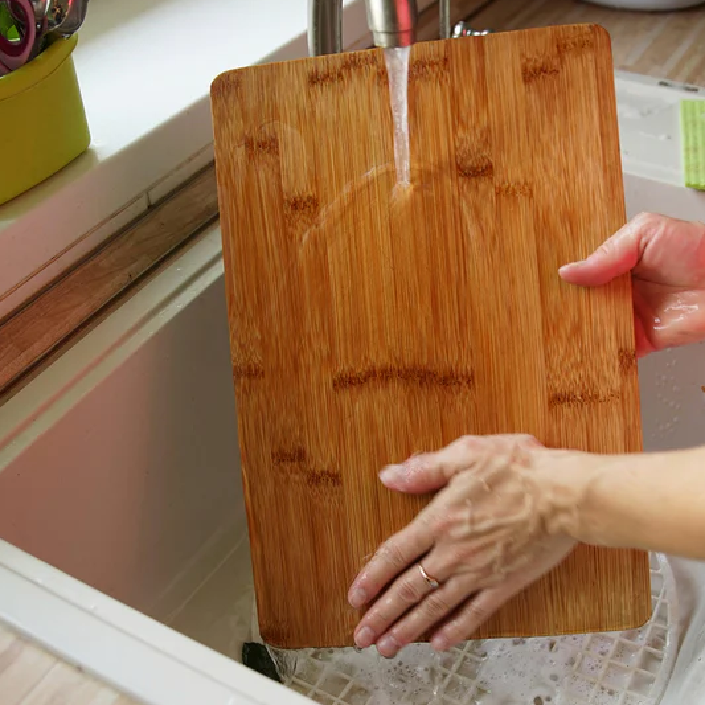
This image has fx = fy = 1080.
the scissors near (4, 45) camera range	0.714 meters
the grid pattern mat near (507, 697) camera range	0.810 meters
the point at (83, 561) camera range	0.782 meters
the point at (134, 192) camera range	0.854 meters
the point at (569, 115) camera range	0.716 meters
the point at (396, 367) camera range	0.737 meters
